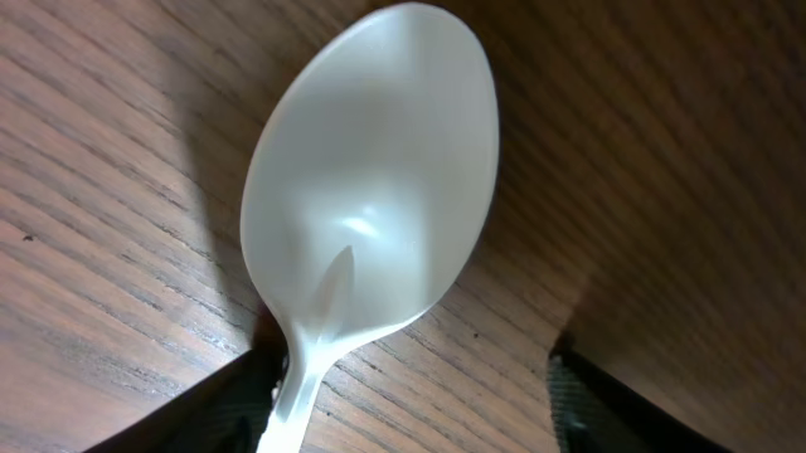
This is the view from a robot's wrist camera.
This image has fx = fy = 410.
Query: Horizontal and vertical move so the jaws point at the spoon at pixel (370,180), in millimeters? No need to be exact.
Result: That's 5 mm left and 48 mm up.
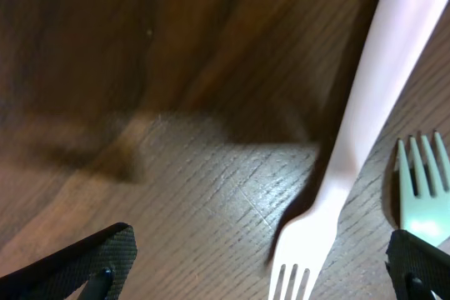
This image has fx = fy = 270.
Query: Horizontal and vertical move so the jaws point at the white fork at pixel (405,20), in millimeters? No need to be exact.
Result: That's 49 mm right and 73 mm up.
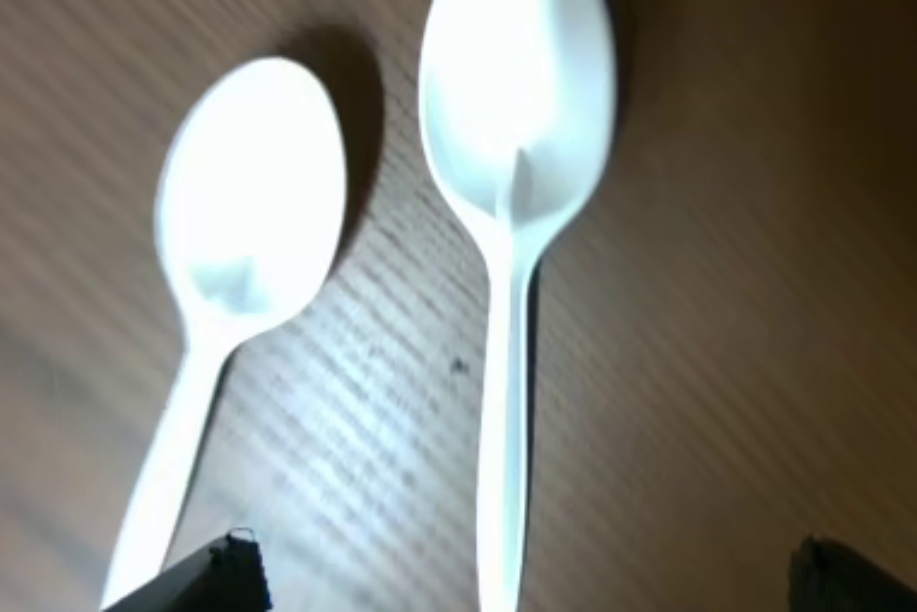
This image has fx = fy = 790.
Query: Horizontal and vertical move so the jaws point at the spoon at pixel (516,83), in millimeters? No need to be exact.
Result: That's 0 mm right and 45 mm up.
